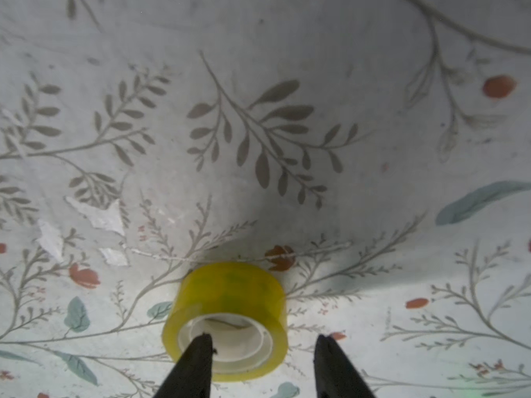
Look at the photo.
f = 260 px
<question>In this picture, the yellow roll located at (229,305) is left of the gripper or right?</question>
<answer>It's left for the yellow roll located at (229,305).</answer>
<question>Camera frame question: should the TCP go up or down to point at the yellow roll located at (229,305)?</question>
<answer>In the picture, up.</answer>
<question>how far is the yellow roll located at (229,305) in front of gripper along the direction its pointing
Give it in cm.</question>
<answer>0.5 cm forward.</answer>
